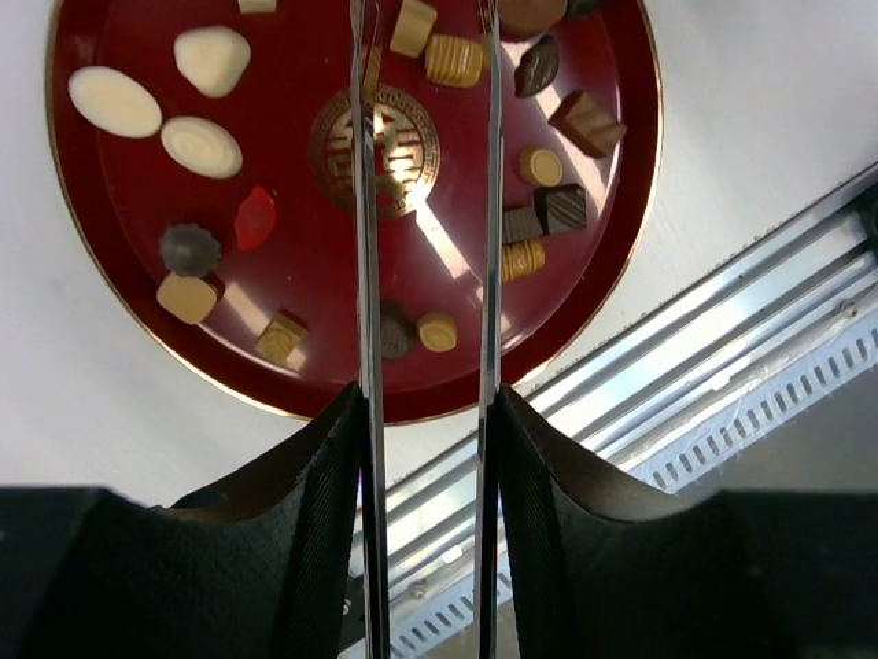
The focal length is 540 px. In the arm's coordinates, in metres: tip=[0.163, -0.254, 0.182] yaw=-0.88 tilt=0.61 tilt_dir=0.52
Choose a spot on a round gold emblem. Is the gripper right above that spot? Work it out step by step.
Round gold emblem: at (406, 140)
Where the gripper would land: (396, 283)
Offset right in the picture ≈ 0.007 m
Offset up in the picture ≈ 0.077 m
Picture right, in the arm's axes = (cos(yaw), sin(yaw)) = (cos(-0.88), sin(-0.88)) = (0.637, -0.771)
Picture up, in the arm's axes = (-sin(yaw), cos(yaw)) = (0.771, 0.637)
Move = offset right * picture right + offset up * picture up = 0.007 * (0.637, -0.771) + 0.077 * (0.771, 0.637) = (0.064, 0.044) m
New position = tip + move = (0.163, -0.254) + (0.064, 0.044) = (0.227, -0.210) m
Length of the move = sqrt(0.064^2 + 0.044^2) = 0.078 m
Lined up (within 0.02 m)? 0.078 >= 0.02, so no
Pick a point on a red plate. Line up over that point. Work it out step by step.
Red plate: at (129, 191)
Where the gripper would land: (396, 283)
Offset right in the picture ≈ -0.139 m
Offset up in the picture ≈ 0.051 m
Picture right, in the arm's axes = (cos(yaw), sin(yaw)) = (cos(-0.88), sin(-0.88)) = (0.637, -0.771)
Picture up, in the arm's axes = (-sin(yaw), cos(yaw)) = (0.771, 0.637)
Move = offset right * picture right + offset up * picture up = -0.139 * (0.637, -0.771) + 0.051 * (0.771, 0.637) = (-0.049, 0.140) m
New position = tip + move = (0.163, -0.254) + (-0.049, 0.140) = (0.114, -0.114) m
Length of the move = sqrt((-0.049)^2 + 0.140^2) = 0.148 m
Lined up before the move (within 0.02 m)? 0.148 >= 0.02, so no
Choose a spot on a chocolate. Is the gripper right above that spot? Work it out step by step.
Chocolate: at (538, 67)
Where the gripper would land: (396, 283)
Offset right in the picture ≈ 0.073 m
Offset up in the picture ≈ 0.113 m
Picture right, in the arm's axes = (cos(yaw), sin(yaw)) = (cos(-0.88), sin(-0.88)) = (0.637, -0.771)
Picture up, in the arm's axes = (-sin(yaw), cos(yaw)) = (0.771, 0.637)
Move = offset right * picture right + offset up * picture up = 0.073 * (0.637, -0.771) + 0.113 * (0.771, 0.637) = (0.134, 0.016) m
New position = tip + move = (0.163, -0.254) + (0.134, 0.016) = (0.297, -0.238) m
Length of the move = sqrt(0.134^2 + 0.016^2) = 0.135 m
Lined up (within 0.02 m)? 0.135 >= 0.02, so no
